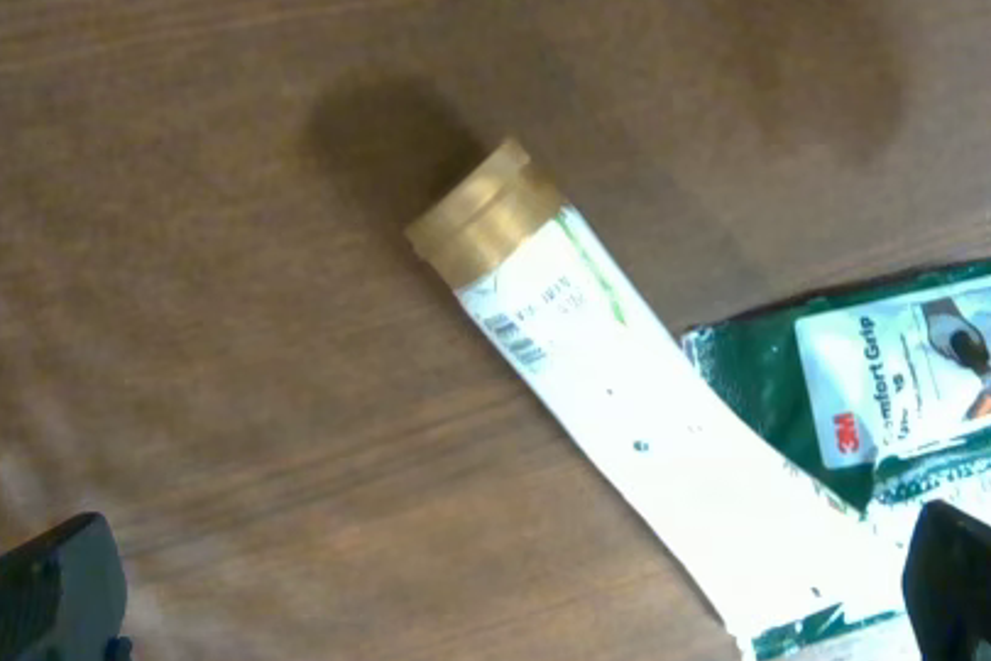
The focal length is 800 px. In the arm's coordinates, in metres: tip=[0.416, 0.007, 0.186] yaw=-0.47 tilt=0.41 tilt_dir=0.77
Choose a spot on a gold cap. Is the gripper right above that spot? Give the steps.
Gold cap: pixel (502, 201)
Going straight down, the gripper lands at: (441, 327)
Gap right in the image ≈ 0.015 m
Gap up in the image ≈ 0.045 m
Image right, in the arm's axes = (cos(yaw), sin(yaw)) = (cos(-0.47), sin(-0.47)) = (0.892, -0.453)
Image up, in the arm's axes = (-sin(yaw), cos(yaw)) = (0.453, 0.892)
Move = gap right × image right + gap up × image up = 0.015 × (0.892, -0.453) + 0.045 × (0.453, 0.892) = (0.034, 0.033) m
Goal = tip + move = (0.416, 0.007) + (0.034, 0.033) = (0.450, 0.040) m
Distance to move = √(0.034² + 0.033²) = 0.047 m
Lined up (within 0.02 m)? 0.047 ≥ 0.02, so no
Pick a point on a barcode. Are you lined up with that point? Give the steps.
Barcode: pixel (519, 346)
Going straight down, the gripper lands at: (441, 327)
Gap right in the image ≈ 0.023 m
Gap up in the image ≈ -0.001 m
Image right, in the arm's axes = (cos(yaw), sin(yaw)) = (cos(-0.47), sin(-0.47)) = (0.892, -0.453)
Image up, in the arm's axes = (-sin(yaw), cos(yaw)) = (0.453, 0.892)
Move = gap right × image right + gap up × image up = 0.023 × (0.892, -0.453) + (-0.001) × (0.453, 0.892) = (0.020, -0.011) m
Goal = tip + move = (0.416, 0.007) + (0.020, -0.011) = (0.436, -0.004) m
Distance to move = √(0.020² + (-0.011)²) = 0.023 m
Lined up (within 0.02 m)? 0.023 ≥ 0.02, so no
